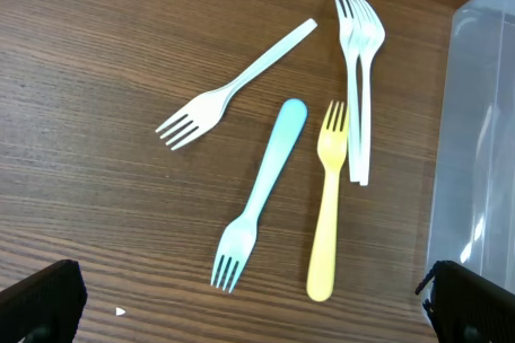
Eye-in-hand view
Does the yellow fork at pixel x=332, y=137 lie left or right of the jaws?
right
I need to line up with the white fork at pixel x=197, y=117. How far sideways? Report lengths in inches.
left: 1.9
Forward gap along the gripper's pointing direction between gripper tips and the yellow fork at pixel x=332, y=137? Report lengths in inches.
8.2
